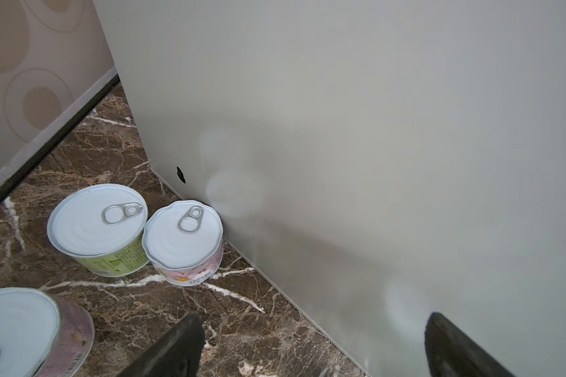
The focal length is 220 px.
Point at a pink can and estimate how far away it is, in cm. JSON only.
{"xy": [184, 238], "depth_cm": 23.6}
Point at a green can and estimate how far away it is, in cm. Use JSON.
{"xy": [97, 228], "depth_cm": 21.5}
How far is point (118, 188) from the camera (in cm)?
23.8
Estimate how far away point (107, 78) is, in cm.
43.6
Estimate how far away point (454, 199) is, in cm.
9.5
